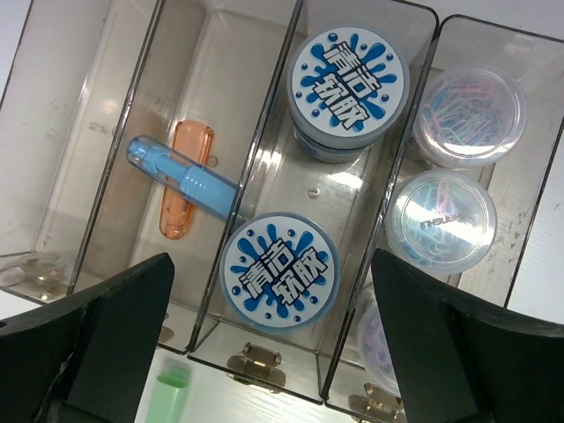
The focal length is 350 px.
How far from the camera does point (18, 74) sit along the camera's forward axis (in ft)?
0.887

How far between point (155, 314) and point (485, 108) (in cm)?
20.0

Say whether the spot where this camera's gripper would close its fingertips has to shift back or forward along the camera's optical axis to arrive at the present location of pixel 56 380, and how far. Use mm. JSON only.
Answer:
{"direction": "back", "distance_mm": 75}

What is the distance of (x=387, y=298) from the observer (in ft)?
0.421

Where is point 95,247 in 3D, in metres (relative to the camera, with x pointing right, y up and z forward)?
(-0.115, -0.020, 0.211)

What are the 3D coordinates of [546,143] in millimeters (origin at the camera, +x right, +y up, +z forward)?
(143, 38, 187)

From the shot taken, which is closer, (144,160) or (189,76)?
(144,160)

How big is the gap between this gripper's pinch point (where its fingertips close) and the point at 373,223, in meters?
0.071

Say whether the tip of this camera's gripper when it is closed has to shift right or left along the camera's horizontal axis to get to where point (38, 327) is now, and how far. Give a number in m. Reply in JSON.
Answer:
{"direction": "left", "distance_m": 0.046}

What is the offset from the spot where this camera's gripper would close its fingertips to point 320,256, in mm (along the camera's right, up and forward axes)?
(24, -2, 31)

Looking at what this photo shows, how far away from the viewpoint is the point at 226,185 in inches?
9.19

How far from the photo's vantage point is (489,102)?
0.640 ft

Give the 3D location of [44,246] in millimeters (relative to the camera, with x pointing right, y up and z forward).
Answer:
(-185, -25, 267)

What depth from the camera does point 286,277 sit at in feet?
0.596

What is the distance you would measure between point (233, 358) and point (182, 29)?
0.216 meters

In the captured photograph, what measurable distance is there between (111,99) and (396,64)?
8.19 inches

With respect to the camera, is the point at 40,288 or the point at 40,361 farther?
the point at 40,288

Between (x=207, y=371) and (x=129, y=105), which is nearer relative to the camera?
(x=129, y=105)

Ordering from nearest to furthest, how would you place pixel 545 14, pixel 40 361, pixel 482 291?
1. pixel 40 361
2. pixel 482 291
3. pixel 545 14

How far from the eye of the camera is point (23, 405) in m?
0.066

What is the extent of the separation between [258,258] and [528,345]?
0.139 metres

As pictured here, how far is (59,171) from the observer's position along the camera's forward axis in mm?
266

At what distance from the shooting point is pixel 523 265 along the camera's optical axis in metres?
0.241

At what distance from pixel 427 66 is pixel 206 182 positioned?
148mm

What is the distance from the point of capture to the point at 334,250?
0.593 ft

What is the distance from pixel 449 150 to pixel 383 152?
0.042 m

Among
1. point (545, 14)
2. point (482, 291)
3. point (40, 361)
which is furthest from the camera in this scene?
point (545, 14)
